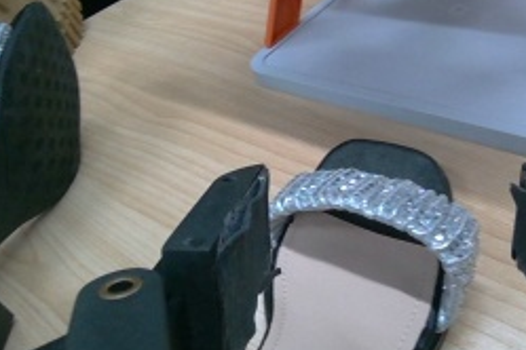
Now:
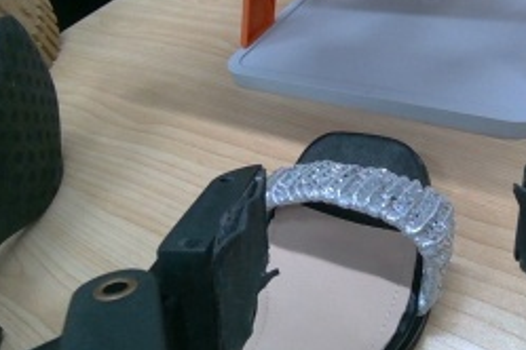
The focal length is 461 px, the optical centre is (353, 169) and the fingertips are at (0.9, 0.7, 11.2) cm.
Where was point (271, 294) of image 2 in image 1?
[288, 300]
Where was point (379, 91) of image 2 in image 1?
[403, 100]
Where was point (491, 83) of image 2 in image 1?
[517, 99]
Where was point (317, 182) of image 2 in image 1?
[342, 190]
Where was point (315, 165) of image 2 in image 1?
[340, 172]
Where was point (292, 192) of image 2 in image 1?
[316, 199]
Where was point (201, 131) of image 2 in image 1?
[221, 129]
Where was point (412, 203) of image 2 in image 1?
[439, 218]
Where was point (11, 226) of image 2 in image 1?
[27, 212]
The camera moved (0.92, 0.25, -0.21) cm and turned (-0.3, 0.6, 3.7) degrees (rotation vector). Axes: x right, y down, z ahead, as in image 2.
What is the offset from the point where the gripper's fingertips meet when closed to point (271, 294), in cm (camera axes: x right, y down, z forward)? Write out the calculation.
Match in image 1: (288, 300)
Lens distortion: small
With the camera's turn undone = (288, 300) rotated by (0.3, -0.6, -3.7) degrees = (292, 302)
Disparity in x = 292 - 271 = 21 px
Pixels from centre = 292 - 353 = -61 px
Depth = (focal length * move right - pixels from centre * move ahead) / disparity = (461 * 0.92 - (-61) * (-0.21)) / 21 = (424.12 - 12.81) / 21 = 411.31 / 21 = 19.6 cm
Right of the camera = (x - centre x) * depth / focal length = (271 - 353) * 19.6 / 461 = -3.5 cm
Down from the camera = (y - centre y) * depth / focal length = (294 - 169) * 19.6 / 461 = 5.3 cm
Offset = (right, down, depth) - fingertips = (-3.5, 5.3, 19.6) - (0.9, 0.7, 11.2) = (-4.4, 4.6, 8.4) cm
Is that point where the fingertips would close? no
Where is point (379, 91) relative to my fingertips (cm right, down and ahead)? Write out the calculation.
Match in image 1: (403, 100)
Lens distortion: small
With the camera's turn undone = (403, 100) rotated by (0.3, -0.6, -3.7) degrees = (394, 95)
Disparity in x = 394 - 379 = 15 px
Pixels from centre = 394 - 353 = 41 px
Depth = (focal length * move right - pixels from centre * move ahead) / disparity = (461 * 0.92 - 41 * (-0.21)) / 15 = (424.12 - (-8.61)) / 15 = 432.73 / 15 = 28.8 cm
Right of the camera = (x - centre x) * depth / focal length = (379 - 353) * 28.8 / 461 = 1.6 cm
Down from the camera = (y - centre y) * depth / focal length = (91 - 169) * 28.8 / 461 = -4.9 cm
Offset = (right, down, depth) - fingertips = (1.6, -4.9, 28.8) - (0.9, 0.7, 11.2) = (0.7, -5.6, 17.6) cm
Is that point where the fingertips would close? no
